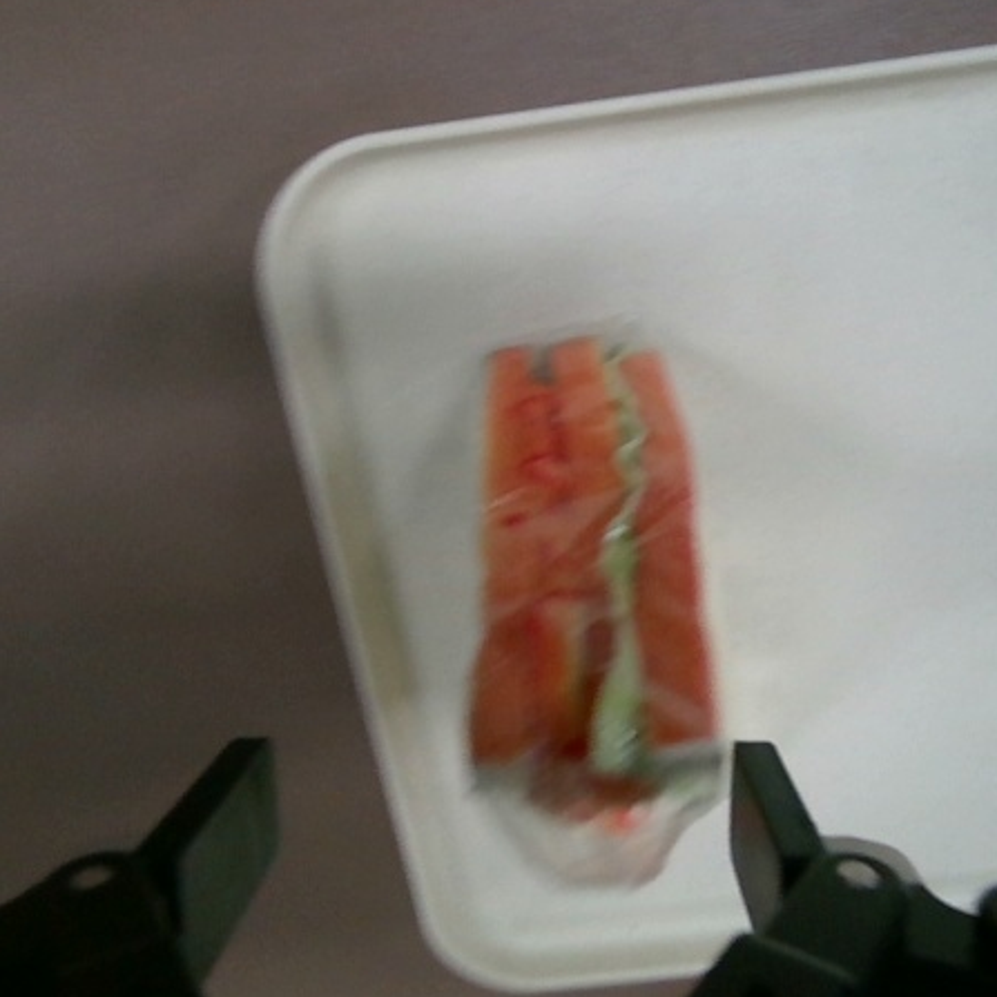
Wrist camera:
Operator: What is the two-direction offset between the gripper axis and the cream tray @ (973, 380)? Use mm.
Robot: right 118 millimetres / up 68 millimetres
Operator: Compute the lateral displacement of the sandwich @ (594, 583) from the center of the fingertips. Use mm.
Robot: right 16 millimetres
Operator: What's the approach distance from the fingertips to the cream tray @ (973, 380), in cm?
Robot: 7.6 centimetres
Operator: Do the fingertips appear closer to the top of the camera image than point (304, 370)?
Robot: no
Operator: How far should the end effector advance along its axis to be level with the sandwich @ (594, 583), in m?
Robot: 0.009 metres
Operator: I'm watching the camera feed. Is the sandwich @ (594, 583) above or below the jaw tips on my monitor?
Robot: above
